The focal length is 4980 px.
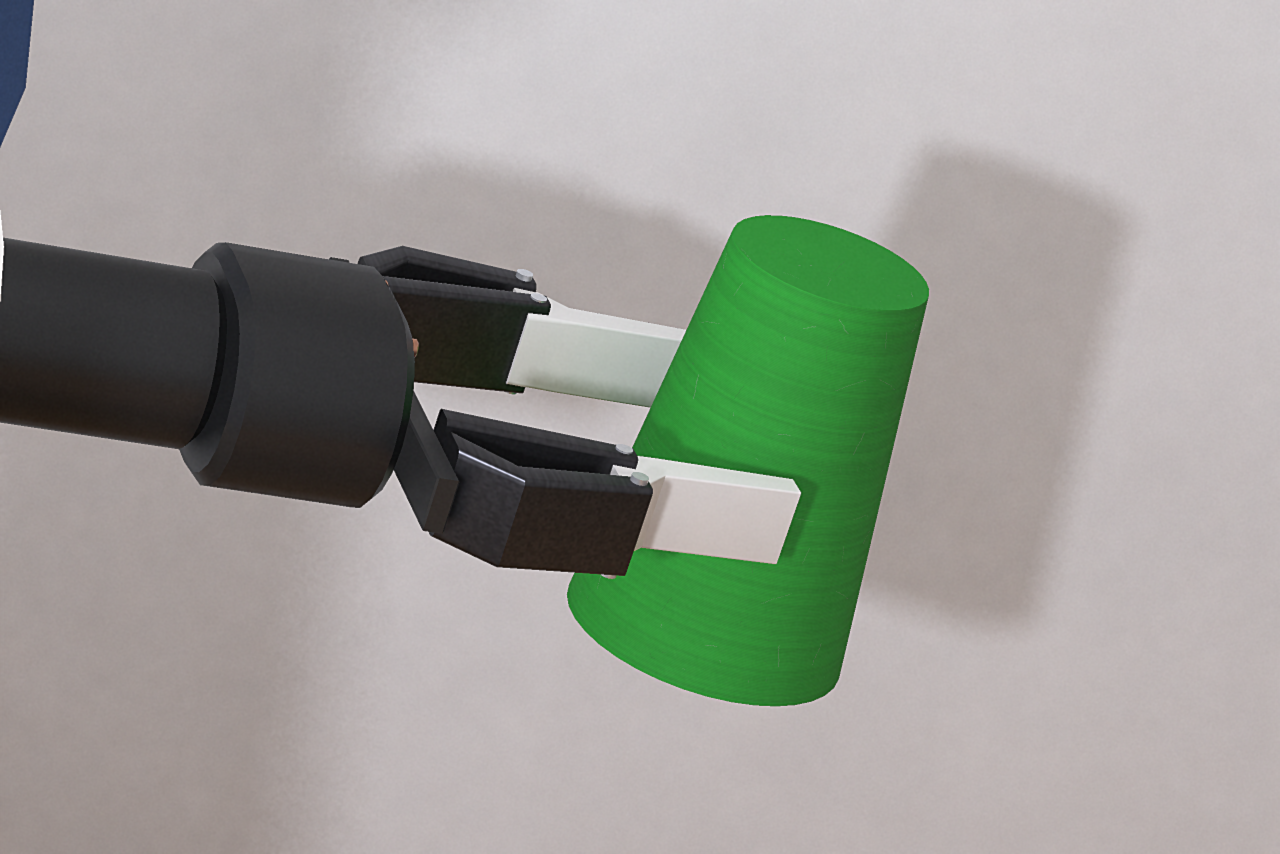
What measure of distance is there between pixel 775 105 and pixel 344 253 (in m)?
0.140

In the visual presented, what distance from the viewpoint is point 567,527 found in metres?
1.234

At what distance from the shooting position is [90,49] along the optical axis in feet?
4.911

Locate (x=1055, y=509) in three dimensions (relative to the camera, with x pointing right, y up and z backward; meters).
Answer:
(0.130, -0.026, -1.564)

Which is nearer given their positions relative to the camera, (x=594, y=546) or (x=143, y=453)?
(x=594, y=546)

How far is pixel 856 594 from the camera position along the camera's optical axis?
4.337ft

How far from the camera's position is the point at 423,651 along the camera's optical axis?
62.12 inches

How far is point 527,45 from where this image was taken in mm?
1500

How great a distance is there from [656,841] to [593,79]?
26.0cm

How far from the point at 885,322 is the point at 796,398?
0.098ft

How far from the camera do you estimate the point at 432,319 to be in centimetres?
131.4

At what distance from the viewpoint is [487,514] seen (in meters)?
1.228

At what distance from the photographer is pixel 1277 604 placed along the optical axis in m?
1.578

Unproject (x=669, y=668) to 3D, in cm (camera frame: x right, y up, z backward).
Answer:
(0.8, -6.3, -130.3)

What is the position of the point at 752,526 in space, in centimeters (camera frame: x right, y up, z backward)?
(2.9, -2.5, -127.1)

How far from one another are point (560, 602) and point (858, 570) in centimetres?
27.0

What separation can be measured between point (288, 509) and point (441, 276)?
24.1 centimetres

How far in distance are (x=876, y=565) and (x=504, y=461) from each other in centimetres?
36.0

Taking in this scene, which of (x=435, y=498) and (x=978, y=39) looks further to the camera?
(x=978, y=39)

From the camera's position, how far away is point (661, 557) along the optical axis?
1.299 m
